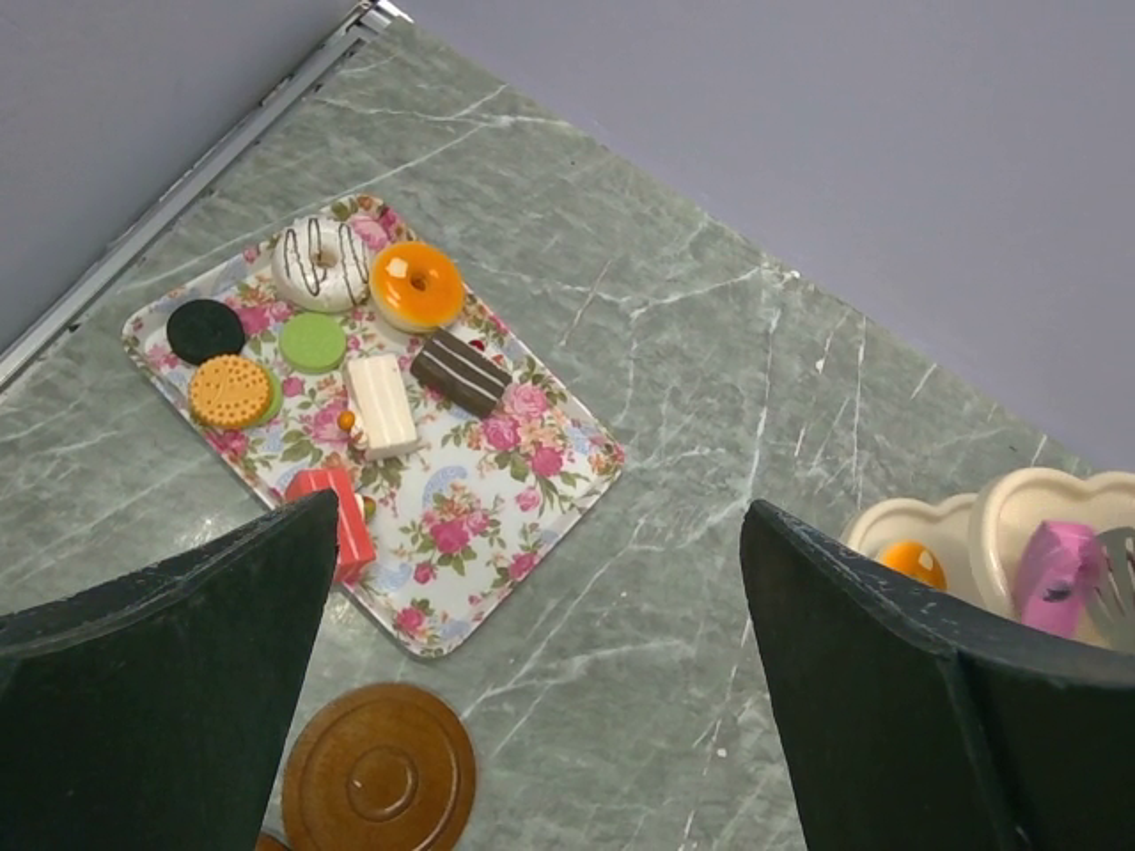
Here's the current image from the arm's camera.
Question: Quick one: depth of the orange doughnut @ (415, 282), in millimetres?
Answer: I'd estimate 508 mm.

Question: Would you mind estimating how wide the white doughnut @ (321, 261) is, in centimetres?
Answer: Somewhere near 6.3 cm.

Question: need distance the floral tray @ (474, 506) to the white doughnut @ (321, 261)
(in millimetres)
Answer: 208 mm or so.

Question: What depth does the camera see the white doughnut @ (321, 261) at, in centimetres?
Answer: Roughly 49.8 cm from the viewpoint.

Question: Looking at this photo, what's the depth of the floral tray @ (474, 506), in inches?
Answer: I'd say 19.0 in.

